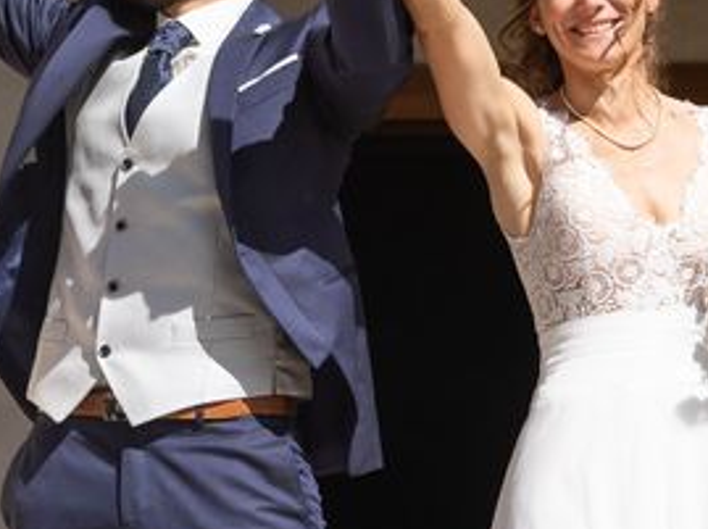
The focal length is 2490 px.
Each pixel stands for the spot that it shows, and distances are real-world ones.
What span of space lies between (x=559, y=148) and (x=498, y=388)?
310 inches

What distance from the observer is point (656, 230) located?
3927 mm

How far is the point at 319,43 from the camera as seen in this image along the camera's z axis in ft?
11.9

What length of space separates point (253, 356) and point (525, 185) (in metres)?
0.63

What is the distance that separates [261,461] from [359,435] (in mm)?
168

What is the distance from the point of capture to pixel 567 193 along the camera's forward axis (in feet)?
12.9

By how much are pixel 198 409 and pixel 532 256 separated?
28.7 inches

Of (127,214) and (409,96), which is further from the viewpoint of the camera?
(409,96)

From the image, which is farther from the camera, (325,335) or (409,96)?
(409,96)

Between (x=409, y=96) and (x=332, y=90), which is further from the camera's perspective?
(x=409, y=96)

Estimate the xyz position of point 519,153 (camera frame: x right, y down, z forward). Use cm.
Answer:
(26, -17, 394)

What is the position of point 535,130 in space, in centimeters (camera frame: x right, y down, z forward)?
(29, -21, 396)

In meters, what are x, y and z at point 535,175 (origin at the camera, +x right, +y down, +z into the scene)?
(0.29, -0.14, 3.98)

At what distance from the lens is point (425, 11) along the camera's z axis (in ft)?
11.9

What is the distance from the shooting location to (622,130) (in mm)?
4066

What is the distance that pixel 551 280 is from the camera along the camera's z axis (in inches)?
156

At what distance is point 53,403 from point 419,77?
162 inches

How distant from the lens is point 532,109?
3.97 metres

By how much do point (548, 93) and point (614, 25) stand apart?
20 centimetres

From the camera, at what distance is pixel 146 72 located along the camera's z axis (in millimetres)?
3698

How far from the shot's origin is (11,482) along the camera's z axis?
11.8 ft
